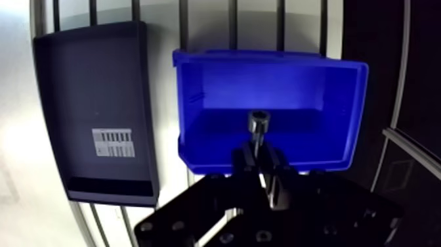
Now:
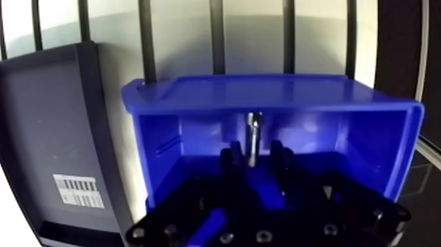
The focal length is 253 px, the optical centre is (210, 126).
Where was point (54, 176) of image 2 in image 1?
[93, 130]
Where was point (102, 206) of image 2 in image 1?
[133, 155]
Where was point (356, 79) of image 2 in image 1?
[327, 56]
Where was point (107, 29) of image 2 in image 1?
[154, 14]
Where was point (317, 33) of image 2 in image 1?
[299, 24]
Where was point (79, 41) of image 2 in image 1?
[131, 20]
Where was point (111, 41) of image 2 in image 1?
[156, 22]
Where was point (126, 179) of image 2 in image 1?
[157, 129]
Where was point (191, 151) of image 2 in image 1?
[212, 105]
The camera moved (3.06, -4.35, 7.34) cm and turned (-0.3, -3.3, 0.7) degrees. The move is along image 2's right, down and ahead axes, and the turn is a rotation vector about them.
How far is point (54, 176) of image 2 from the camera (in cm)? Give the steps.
Match in image 1: (93, 130)
Lens distortion: too large to triangulate
Depth by eye ≈ 20.9 cm
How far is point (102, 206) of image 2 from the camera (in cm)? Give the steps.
Match in image 1: (133, 155)
Lens distortion: too large to triangulate
Depth by eye ≈ 21.9 cm
